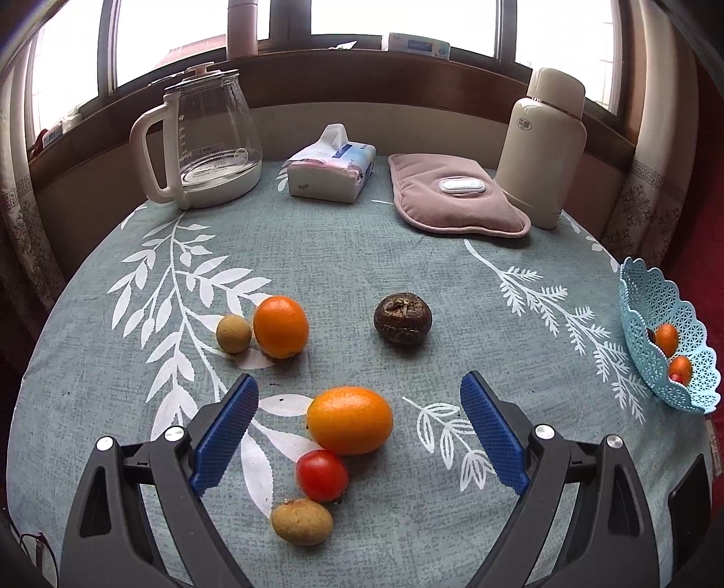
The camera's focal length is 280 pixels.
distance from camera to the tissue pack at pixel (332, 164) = 30.8 cm
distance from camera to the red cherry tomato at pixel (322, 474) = 11.0 cm
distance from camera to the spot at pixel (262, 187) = 37.2 cm
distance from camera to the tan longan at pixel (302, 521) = 9.2 cm
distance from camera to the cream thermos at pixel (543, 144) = 26.9 cm
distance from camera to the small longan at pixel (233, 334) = 17.0 cm
